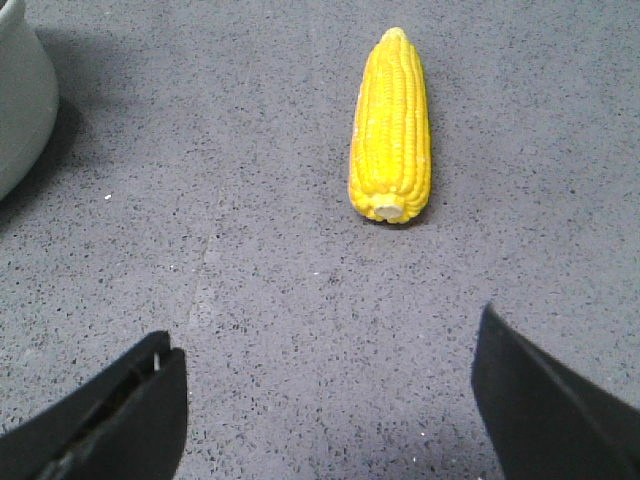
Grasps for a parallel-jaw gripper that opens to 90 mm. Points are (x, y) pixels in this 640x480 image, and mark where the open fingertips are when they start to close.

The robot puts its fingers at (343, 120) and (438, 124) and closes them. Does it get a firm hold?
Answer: Yes

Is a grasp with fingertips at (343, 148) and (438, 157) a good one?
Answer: Yes

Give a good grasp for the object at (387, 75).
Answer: [[341, 117], [440, 120]]

